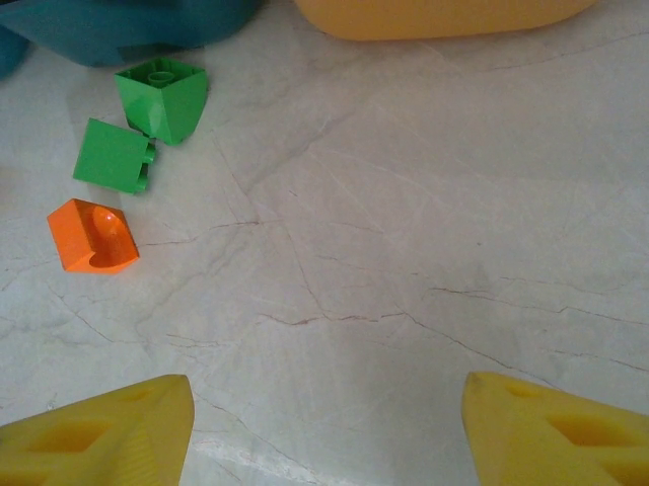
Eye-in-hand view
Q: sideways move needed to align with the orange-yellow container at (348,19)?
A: 0.4 inches right
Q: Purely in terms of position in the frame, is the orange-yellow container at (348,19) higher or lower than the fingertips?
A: higher
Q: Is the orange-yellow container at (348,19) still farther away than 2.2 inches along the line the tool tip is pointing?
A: yes
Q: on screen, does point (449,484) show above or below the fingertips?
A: below
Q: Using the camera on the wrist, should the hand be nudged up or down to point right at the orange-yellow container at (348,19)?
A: up
